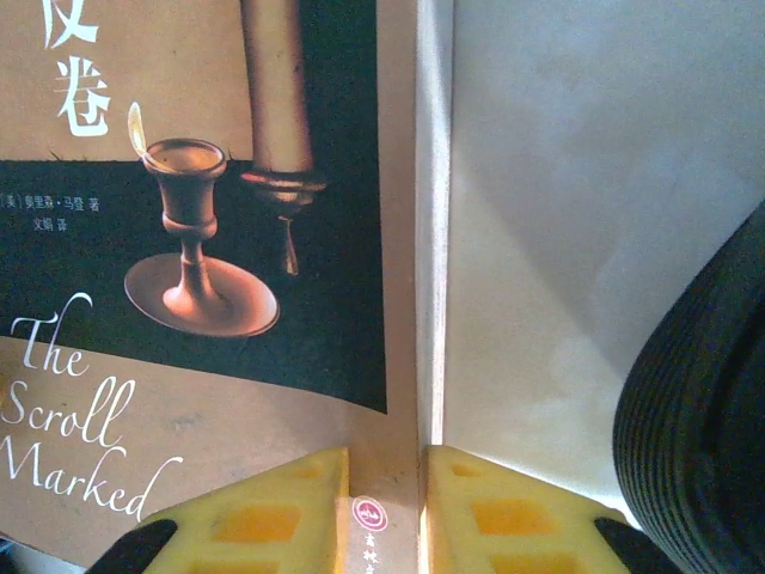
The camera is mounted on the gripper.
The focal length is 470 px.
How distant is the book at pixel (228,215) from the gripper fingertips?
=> 0.057 m away.
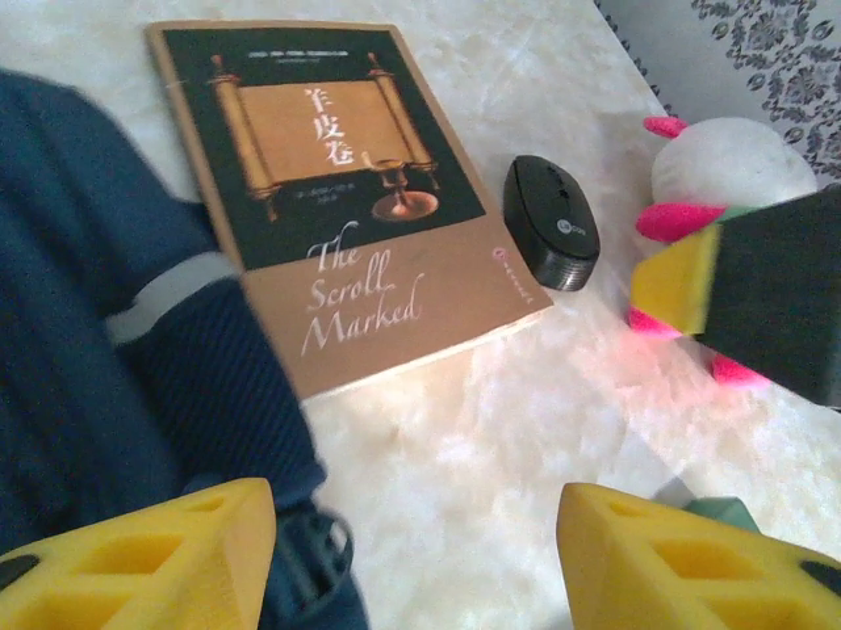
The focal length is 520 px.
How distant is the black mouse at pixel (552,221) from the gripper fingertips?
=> 0.245 m away.
